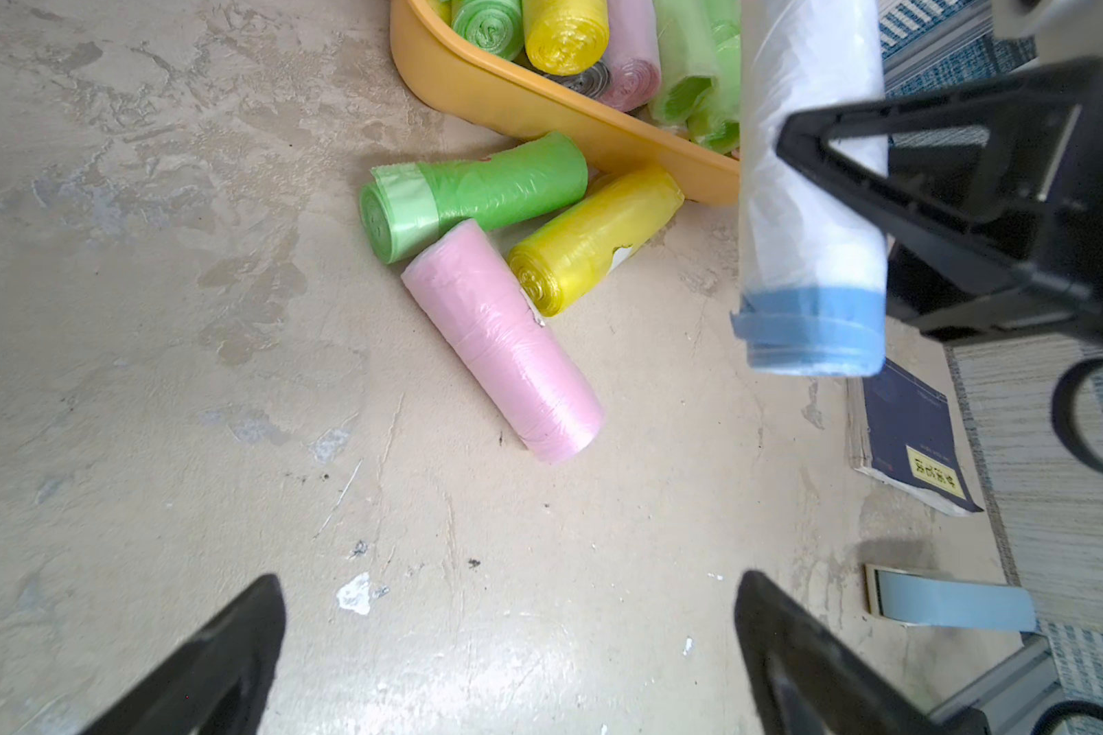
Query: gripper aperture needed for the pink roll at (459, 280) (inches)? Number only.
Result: 1.8
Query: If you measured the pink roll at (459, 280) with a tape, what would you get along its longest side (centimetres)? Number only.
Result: 13.0
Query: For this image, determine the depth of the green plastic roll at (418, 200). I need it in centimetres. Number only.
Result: 24.6
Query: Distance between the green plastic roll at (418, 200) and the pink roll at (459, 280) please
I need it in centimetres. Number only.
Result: 4.6
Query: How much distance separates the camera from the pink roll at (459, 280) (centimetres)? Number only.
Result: 24.2
